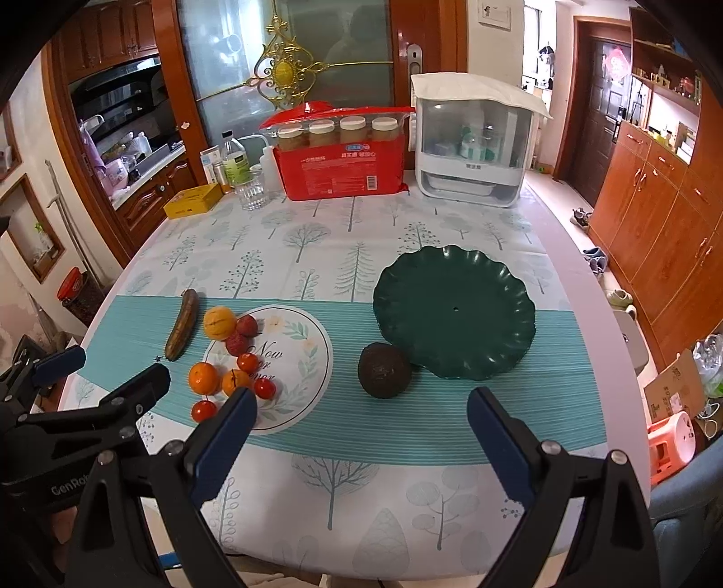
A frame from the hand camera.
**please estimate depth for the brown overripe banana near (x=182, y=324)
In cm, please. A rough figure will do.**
Somewhere near 38cm.

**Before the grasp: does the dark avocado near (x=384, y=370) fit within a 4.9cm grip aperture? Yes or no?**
No

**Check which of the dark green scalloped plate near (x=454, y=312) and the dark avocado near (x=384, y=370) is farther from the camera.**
The farther one is the dark green scalloped plate.

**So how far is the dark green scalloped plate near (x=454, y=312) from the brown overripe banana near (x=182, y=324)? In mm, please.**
Somewhere around 422mm.

